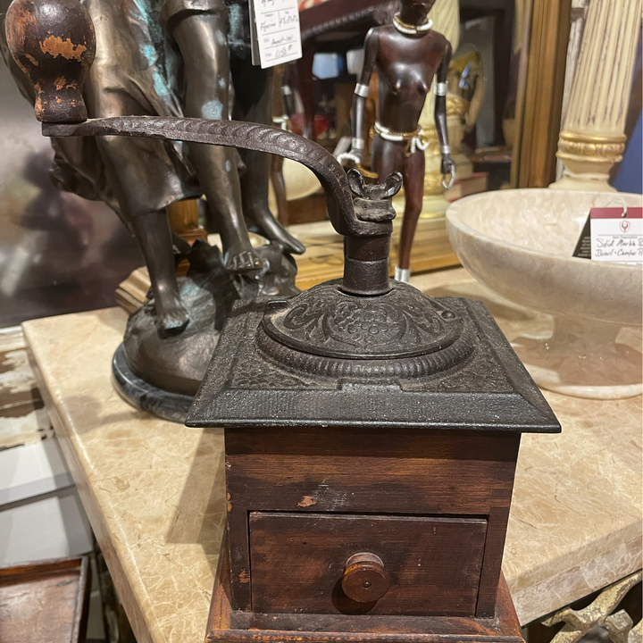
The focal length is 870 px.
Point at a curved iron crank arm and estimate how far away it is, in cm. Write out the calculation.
Location: (240, 140)
Edge pixels: (45, 124), (390, 223)
Span in pixels = √((390 − 45)² + (223 − 124)²) = 359 px
Actual span ≈ 17.4 cm
Depth = focal length × actual span ÷ span in pixels = 870 × 17.4 ÷ 359 = 42.2 cm
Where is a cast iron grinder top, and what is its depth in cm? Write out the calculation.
Location: (368, 349)
Edge pixels: (221, 341), (518, 360)
Span in pixels = √((518 − 221)² + (360 − 341)²) = 298 px
Actual span ≈ 14.9 cm
Depth = focal length × actual span ÷ span in pixels = 870 × 14.9 ÷ 298 = 43.5 cm
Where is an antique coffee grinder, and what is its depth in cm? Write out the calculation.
Location: (365, 454)
Edge pixels: (365, 639), (369, 186)
Span in pixels = √((369 − 365)² + (639 − 186)²) = 453 px
Actual span ≈ 22.6 cm
Depth = focal length × actual span ÷ span in pixels = 870 × 22.6 ÷ 453 = 43.4 cm
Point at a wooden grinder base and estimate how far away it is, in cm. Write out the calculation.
Location: (353, 624)
Edge pixels: (208, 619), (519, 630)
Span in pixels = √((519 − 208)² + (630 − 619)²) = 311 px
Actual span ≈ 15.8 cm
Depth = focal length × actual span ÷ span in pixels = 870 × 15.8 ÷ 311 = 44.2 cm
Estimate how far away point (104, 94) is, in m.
0.574
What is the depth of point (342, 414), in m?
0.404
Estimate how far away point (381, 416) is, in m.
0.402
